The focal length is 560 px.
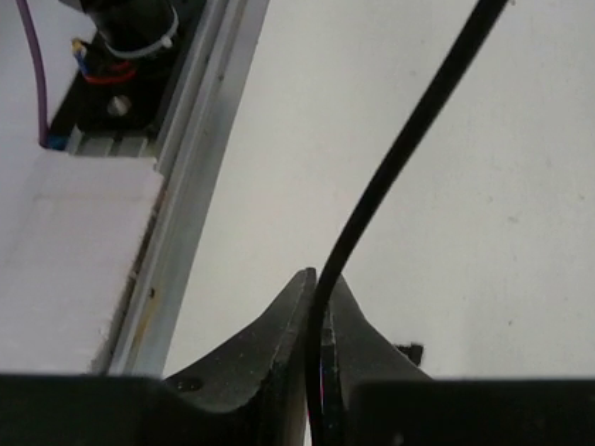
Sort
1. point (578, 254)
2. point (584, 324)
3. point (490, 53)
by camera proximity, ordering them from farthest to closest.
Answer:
1. point (490, 53)
2. point (578, 254)
3. point (584, 324)

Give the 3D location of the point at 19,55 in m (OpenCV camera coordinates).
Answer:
(-0.258, -0.156, 0.534)

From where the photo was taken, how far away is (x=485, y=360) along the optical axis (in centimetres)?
29.2

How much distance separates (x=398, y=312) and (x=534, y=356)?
7.8 cm

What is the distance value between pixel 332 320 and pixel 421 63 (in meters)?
0.349

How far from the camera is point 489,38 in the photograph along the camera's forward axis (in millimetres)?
410

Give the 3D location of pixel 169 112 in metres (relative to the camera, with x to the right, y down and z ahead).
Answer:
(-0.100, -0.087, 0.448)

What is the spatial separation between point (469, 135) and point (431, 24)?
0.379ft

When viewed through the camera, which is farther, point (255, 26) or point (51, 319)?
point (255, 26)

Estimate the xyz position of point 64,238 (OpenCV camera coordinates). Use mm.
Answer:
(-164, 11, 405)

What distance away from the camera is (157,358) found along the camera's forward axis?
340 millimetres

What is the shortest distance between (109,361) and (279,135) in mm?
190

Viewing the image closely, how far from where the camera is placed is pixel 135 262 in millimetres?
381

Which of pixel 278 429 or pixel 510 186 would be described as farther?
pixel 510 186

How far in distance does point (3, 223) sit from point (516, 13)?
42.1cm

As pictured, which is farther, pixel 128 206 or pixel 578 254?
pixel 128 206

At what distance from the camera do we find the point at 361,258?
341 mm

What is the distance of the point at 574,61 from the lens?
380 millimetres

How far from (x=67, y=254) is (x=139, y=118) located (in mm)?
120

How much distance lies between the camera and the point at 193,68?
0.470 meters

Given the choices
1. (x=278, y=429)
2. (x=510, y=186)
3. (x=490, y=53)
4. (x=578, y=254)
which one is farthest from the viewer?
(x=490, y=53)

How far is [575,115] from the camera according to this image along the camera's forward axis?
0.357m

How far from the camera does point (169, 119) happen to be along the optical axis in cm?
44.4
